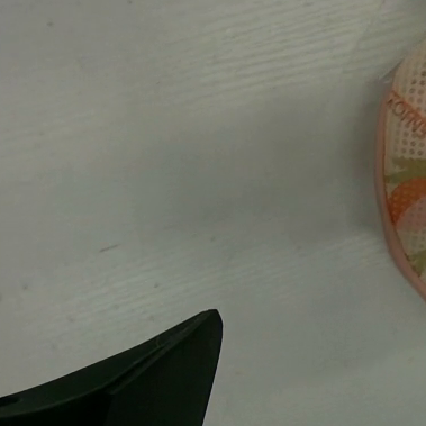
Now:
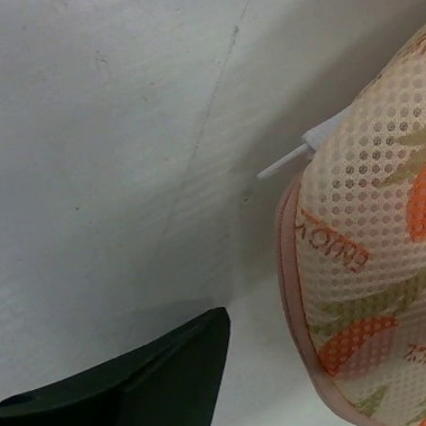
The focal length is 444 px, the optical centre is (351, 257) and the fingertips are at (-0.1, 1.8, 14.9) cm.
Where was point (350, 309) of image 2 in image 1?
[411, 166]
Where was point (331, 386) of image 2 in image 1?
[393, 232]
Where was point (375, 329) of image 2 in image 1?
out of view
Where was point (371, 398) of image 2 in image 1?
[421, 254]
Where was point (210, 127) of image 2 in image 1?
[363, 47]
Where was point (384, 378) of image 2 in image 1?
out of view
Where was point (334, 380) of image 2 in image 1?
[395, 228]
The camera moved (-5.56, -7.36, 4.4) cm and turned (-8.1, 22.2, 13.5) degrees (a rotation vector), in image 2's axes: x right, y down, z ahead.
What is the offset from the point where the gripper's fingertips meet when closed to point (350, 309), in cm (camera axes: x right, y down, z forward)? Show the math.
Same point in image 1: (411, 166)
Lens distortion: small
Corrected for the turn = (411, 166) rotated by (8.1, -22.2, -13.5) degrees = (203, 102)
Shift in y = 102 - 309 = -207 px
Pixels from centre = 102 - 257 = -155 px
Depth = (focal length · move down - pixels from centre · move ahead) / shift = (444 · (-7.36) - (-155) · 4.4) / (-207) = (-3267.84 - (-682)) / (-207) = -2585.84 / (-207) = 12.5 cm
Right of the camera = (x - centre x) · depth / focal length = (350 - 351) · 12.5 / 444 = 0.0 cm
Down from the camera = (y - centre y) · depth / focal length = (309 - 257) · 12.5 / 444 = 1.5 cm
From the fingertips = (right, down, depth) - fingertips = (0.0, 1.5, 12.5) - (-0.1, 1.8, 14.9) = (0.1, -0.3, -2.4) cm
Between the fingers? no
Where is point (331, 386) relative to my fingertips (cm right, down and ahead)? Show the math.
Same point in image 1: (393, 232)
Lens distortion: small
Corrected for the turn = (393, 232) rotated by (8.1, -22.2, -13.5) degrees = (202, 177)
Shift in y = 177 - 386 = -209 px
Pixels from centre = 177 - 257 = -80 px
Depth = (focal length · move down - pixels from centre · move ahead) / shift = (444 · (-7.36) - (-80) · 4.4) / (-209) = (-3267.84 - (-352)) / (-209) = -2915.84 / (-209) = 14.0 cm
Right of the camera = (x - centre x) · depth / focal length = (331 - 351) · 14.0 / 444 = -0.6 cm
Down from the camera = (y - centre y) · depth / focal length = (386 - 257) · 14.0 / 444 = 4.1 cm
From the fingertips = (right, down, depth) - fingertips = (-0.6, 4.1, 14.0) - (-0.1, 1.8, 14.9) = (-0.5, 2.3, -0.9) cm
Between the fingers? yes
